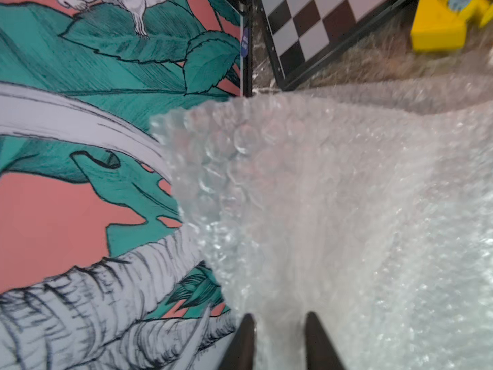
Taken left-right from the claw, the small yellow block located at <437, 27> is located 143 millimeters to the right.
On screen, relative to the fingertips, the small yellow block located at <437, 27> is higher.
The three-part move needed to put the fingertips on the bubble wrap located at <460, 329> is 157 millimeters to the right, 97 millimeters down and 64 millimeters forward.
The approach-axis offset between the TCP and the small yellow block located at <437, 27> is 183 millimeters.
